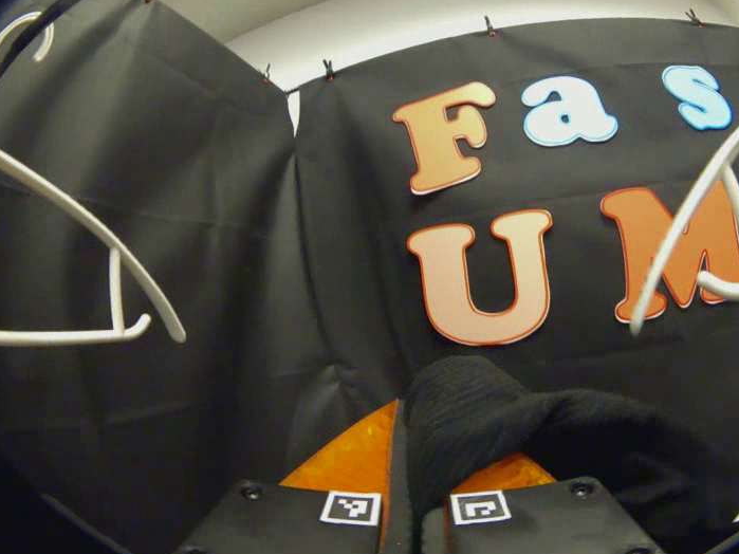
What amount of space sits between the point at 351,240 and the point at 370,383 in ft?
1.354

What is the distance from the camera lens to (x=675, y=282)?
432 mm

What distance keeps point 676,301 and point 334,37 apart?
1.622m

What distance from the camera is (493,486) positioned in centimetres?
7.3

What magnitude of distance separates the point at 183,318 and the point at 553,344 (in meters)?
0.704

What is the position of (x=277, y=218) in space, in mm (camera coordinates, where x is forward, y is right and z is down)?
(875, -251, -173)

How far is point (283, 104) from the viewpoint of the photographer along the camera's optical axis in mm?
1018

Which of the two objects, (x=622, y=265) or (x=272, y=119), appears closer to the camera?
(x=622, y=265)

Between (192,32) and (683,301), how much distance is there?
1397 mm

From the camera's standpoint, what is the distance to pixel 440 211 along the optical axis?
0.720 meters

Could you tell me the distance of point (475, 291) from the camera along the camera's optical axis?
2.152 feet

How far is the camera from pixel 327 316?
2.846 feet

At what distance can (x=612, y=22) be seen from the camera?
1.712 ft

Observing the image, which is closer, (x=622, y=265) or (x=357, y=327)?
(x=622, y=265)

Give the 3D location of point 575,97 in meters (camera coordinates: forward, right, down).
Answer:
(0.587, 0.481, -0.481)

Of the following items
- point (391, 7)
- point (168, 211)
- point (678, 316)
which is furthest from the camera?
point (391, 7)

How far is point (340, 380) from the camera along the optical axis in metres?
0.838
